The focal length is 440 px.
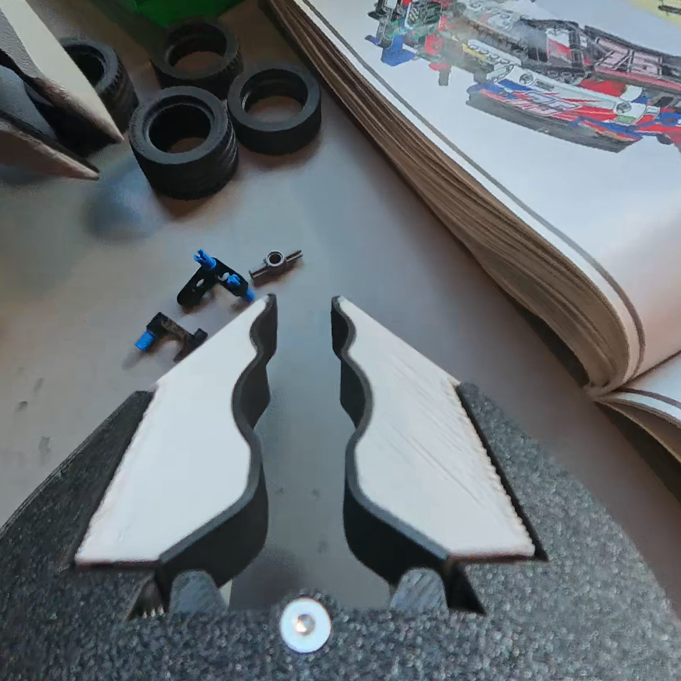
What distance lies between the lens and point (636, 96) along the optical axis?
0.601 feet

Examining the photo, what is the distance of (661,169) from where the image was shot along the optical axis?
6.29 inches

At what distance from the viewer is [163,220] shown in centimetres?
18.7

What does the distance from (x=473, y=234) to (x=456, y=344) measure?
0.143 feet

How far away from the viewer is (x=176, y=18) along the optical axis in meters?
0.212

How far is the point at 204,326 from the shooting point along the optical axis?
17.2 cm

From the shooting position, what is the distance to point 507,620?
57 mm

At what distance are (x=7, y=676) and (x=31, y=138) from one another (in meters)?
0.140

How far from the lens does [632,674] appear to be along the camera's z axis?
0.175ft

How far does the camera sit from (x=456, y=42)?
0.198 metres

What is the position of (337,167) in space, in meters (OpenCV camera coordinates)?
(-0.003, -0.078, 0.201)

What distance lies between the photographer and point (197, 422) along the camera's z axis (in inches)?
3.30

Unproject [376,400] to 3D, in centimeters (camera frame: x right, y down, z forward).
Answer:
(0.7, 1.3, 9.3)

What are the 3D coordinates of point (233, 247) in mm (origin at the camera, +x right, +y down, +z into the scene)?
(-47, -40, 185)

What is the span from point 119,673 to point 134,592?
0.039ft
